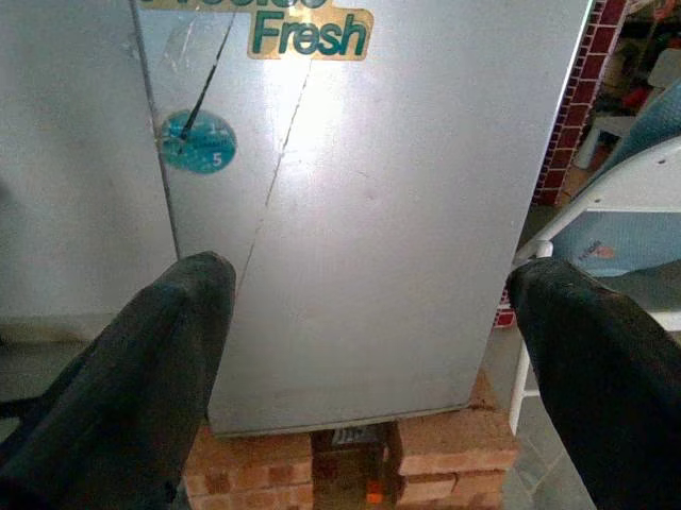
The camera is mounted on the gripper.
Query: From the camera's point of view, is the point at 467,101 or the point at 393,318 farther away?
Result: point at 393,318
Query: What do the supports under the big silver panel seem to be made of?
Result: They seem to be made of reddish-orange bricks.
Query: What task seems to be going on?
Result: Gripping or moving a large appliance panel
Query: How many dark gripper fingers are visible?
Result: Two
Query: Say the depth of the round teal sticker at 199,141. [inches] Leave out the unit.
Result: 18
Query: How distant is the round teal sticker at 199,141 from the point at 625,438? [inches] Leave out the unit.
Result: 18
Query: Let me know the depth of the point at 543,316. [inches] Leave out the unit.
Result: 4
